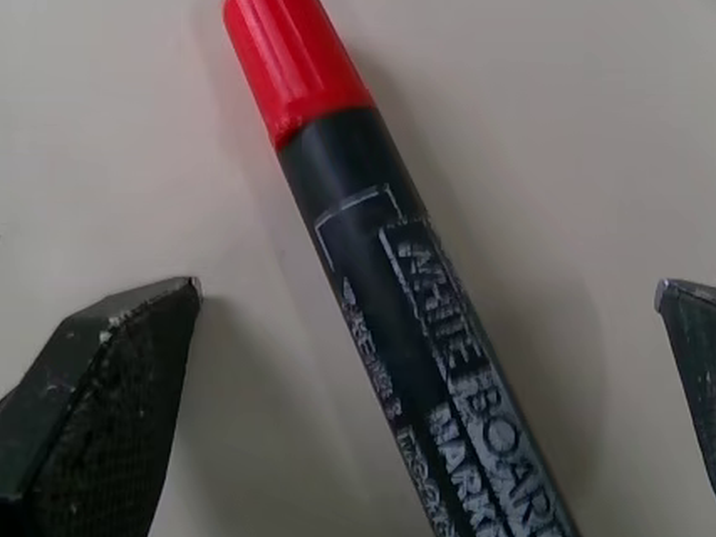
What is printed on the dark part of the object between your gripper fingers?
It has worn, pale printed lettering and lines, including the words 'WHITE BOARD'.
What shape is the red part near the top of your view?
It is a slightly tapered cylinder.
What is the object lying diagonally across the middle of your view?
A whiteboard marker
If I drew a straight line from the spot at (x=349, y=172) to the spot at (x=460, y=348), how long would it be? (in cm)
3
